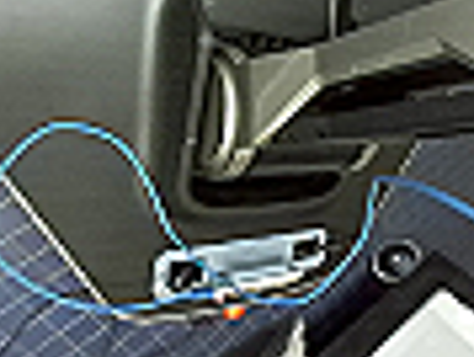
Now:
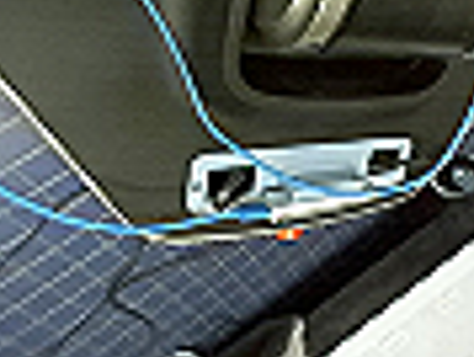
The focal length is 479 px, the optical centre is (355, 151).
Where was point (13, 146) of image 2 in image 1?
[0, 262]
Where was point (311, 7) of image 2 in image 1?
[230, 153]
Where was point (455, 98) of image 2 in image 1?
[351, 198]
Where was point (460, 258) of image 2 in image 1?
[400, 335]
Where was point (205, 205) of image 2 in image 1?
[166, 290]
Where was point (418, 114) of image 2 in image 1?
[326, 212]
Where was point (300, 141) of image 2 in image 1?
[237, 237]
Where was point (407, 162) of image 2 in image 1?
[325, 248]
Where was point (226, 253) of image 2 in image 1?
[186, 350]
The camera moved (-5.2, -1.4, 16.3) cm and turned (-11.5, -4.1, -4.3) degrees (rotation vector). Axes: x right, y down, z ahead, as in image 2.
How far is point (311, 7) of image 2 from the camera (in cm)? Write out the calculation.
Same point in image 1: (230, 153)
Lens distortion: small
Corrected for the turn = (230, 153) rotated by (11.5, 4.1, 4.3) degrees = (268, 48)
Shift in x = 268 - 311 = -43 px
Pixels from centre = 268 - 355 = -87 px
Depth = (focal length * move right - pixels from centre * move ahead) / shift = (479 * (-5.2) - (-87) * 16.3) / (-43) = (-2490.8 - (-1418.1)) / (-43) = -1072.7 / (-43) = 24.9 cm
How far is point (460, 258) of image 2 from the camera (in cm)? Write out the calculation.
Same point in image 1: (400, 335)
Lens distortion: small
Corrected for the turn = (400, 335) rotated by (11.5, 4.1, 4.3) degrees = (422, 236)
Shift in x = 422 - 460 = -38 px
Pixels from centre = 422 - 355 = 67 px
Depth = (focal length * move right - pixels from centre * move ahead) / shift = (479 * (-5.2) - 67 * 16.3) / (-38) = (-2490.8 - 1092.1) / (-38) = -3582.9 / (-38) = 94.3 cm
